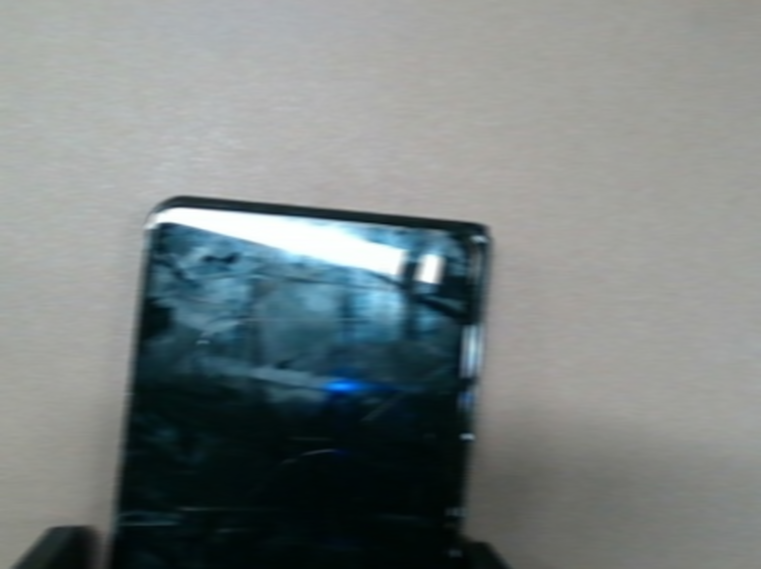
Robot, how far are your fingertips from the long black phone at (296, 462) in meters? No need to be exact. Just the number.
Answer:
0.04
